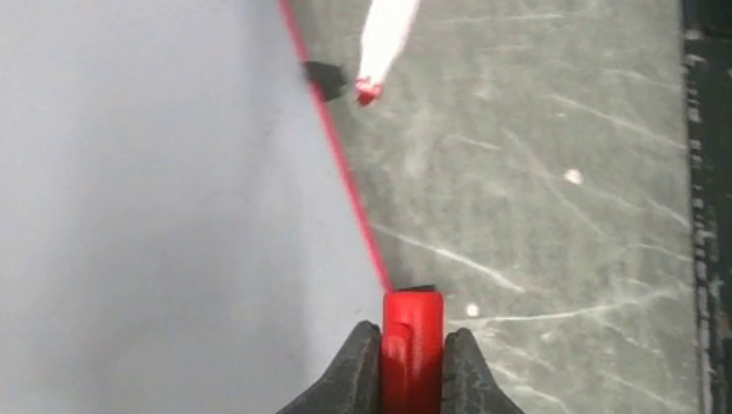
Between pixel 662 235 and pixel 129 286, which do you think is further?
pixel 662 235

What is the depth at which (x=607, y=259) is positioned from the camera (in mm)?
415

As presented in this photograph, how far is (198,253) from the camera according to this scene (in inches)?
12.30

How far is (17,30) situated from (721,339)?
1.269 ft

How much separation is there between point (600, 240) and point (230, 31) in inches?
9.80

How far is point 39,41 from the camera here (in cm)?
31.3

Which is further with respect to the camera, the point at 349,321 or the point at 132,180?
the point at 349,321

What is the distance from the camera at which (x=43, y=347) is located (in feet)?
0.811

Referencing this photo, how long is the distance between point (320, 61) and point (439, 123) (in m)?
0.093

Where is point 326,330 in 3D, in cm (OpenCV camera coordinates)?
(-1.8, 6.0, 34.6)

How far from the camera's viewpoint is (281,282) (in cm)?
34.1

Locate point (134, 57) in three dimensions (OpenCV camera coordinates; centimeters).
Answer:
(-10.6, -6.8, 34.6)

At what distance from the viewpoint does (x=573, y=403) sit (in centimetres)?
39.1

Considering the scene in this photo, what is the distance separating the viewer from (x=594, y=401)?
0.389 metres

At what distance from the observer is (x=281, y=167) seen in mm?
389

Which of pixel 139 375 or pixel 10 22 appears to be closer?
pixel 139 375

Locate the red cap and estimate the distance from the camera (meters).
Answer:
(411, 403), 0.100 meters

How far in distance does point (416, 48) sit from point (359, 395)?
0.403m
